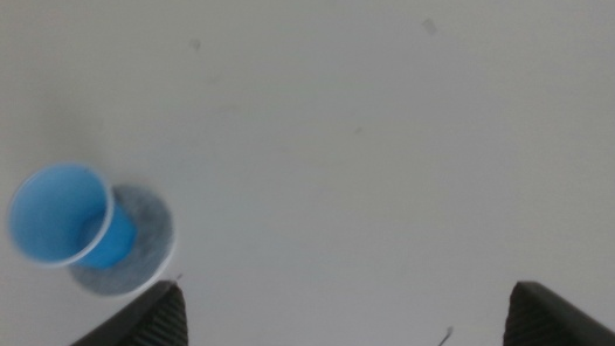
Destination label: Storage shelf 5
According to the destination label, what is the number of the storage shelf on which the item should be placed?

The item should be placed on storage shelf 5.

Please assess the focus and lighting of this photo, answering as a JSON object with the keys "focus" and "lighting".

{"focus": "soft and somewhat blurry", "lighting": "dim and fairly even"}

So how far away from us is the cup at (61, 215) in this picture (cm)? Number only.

41.2

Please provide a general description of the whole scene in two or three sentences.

A blue, cup-shaped object is seen at the left of the view, together with a round grey disc resembling a coaster. They are on a pale, mostly empty surface with a few faint marks. Dark gripper fingers are partly visible along the bottom edge.

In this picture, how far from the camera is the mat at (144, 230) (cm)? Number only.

45.4

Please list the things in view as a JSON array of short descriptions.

["blue cup", "round grey disc", "pale surface", "dark gripper fingers"]

